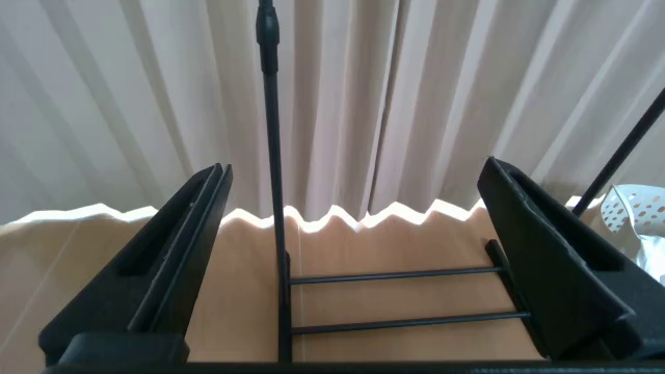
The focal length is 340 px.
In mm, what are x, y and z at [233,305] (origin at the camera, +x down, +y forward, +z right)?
(382, 1069, -306)

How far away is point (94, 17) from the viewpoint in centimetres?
81.3

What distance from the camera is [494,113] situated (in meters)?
1.090

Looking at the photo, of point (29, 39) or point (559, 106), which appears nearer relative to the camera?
point (29, 39)

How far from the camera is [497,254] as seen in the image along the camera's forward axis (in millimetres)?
1210

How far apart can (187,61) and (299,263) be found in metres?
0.718

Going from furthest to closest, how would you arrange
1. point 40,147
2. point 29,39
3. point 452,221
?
point 452,221
point 40,147
point 29,39

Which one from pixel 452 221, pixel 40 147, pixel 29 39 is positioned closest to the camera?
pixel 29 39

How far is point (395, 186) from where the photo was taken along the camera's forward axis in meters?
1.292

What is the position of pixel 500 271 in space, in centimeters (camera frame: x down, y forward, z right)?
(30.0, 117.2, 59.4)

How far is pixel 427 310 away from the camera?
3.518 feet

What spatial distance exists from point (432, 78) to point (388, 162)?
1.013 feet

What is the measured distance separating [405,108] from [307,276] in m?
0.638

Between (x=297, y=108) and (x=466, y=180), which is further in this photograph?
(x=466, y=180)

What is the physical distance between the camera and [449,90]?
1019 millimetres

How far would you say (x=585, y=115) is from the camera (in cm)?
113.5

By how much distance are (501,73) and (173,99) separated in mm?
964

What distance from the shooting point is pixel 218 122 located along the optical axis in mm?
1029

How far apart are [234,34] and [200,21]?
85mm

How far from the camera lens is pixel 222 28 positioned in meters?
0.847

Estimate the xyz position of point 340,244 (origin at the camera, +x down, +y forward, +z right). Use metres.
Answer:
(0.217, 1.250, 0.039)

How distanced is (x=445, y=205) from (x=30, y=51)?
1421 mm
